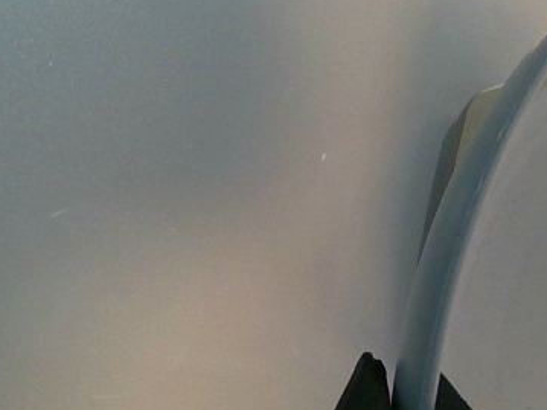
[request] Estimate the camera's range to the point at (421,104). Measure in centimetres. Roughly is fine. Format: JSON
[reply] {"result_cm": 47}
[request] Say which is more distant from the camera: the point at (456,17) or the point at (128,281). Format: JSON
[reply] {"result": "point at (456,17)"}
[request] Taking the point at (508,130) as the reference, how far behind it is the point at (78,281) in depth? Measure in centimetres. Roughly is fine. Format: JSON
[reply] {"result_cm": 26}
